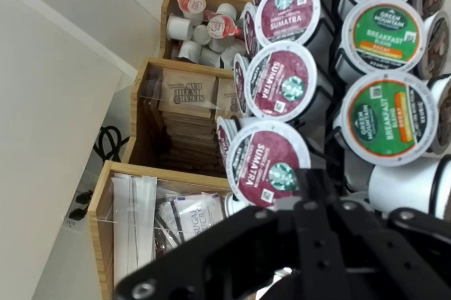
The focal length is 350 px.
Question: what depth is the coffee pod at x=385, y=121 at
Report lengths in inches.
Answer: 6.7 inches

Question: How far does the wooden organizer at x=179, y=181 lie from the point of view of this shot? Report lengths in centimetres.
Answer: 34.4 centimetres

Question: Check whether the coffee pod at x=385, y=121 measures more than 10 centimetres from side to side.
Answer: no

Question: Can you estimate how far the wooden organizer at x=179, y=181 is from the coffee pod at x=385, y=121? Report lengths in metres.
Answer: 0.224 metres

